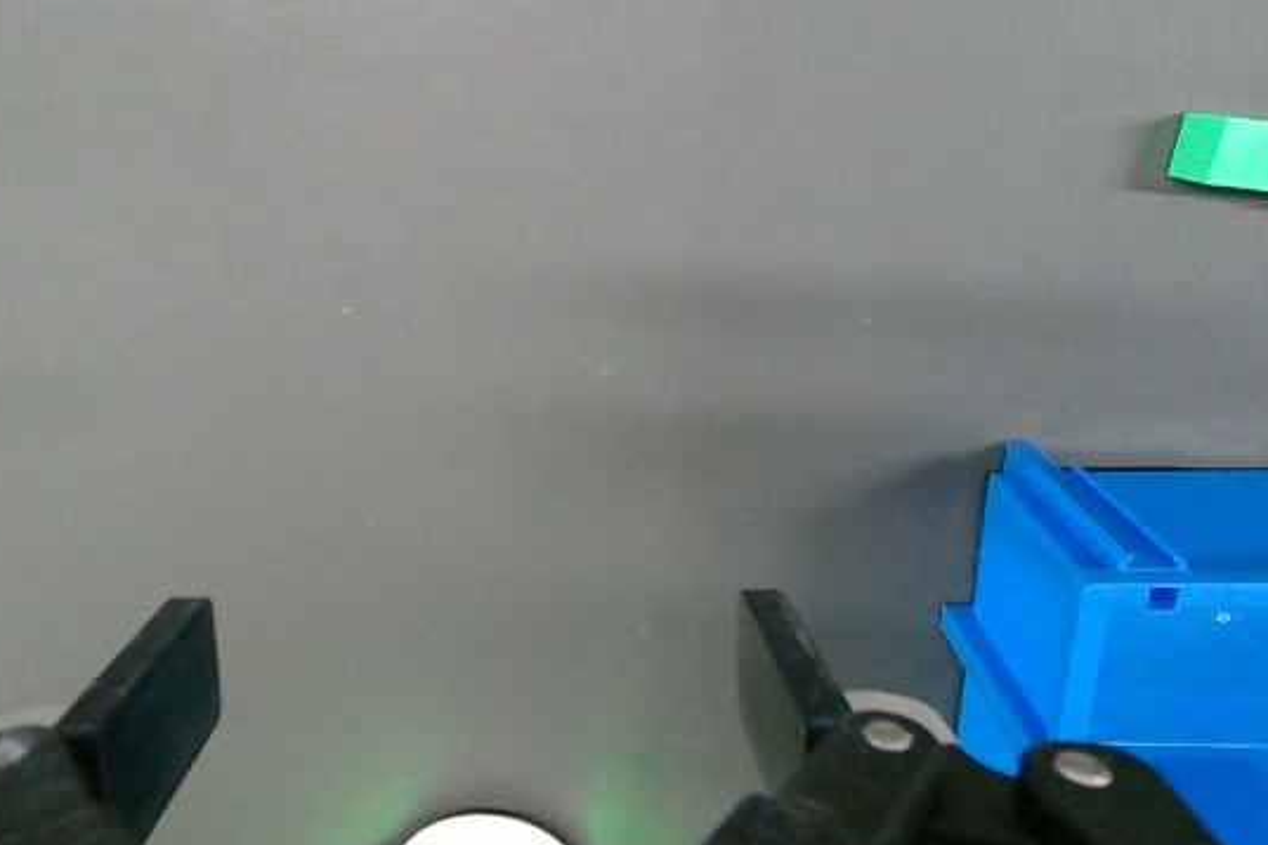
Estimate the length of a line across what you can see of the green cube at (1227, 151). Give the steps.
Physical span ≈ 3.8 cm
Opposite edges: (1223, 191), (1232, 116)
Apparent span = √((1232 - 1223)² + (191 - 116)²) = 76 px
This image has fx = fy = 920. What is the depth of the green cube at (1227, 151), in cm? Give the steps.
Depth = focal length · physical span / apparent span = 920 · 3.8 / 76 = 46.0 cm
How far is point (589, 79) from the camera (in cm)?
50.4
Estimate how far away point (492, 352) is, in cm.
55.4
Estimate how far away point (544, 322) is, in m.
0.55
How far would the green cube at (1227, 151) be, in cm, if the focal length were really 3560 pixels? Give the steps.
Depth = focal length · physical span / apparent span = 3560 · 3.8 / 76 = 178.0 cm
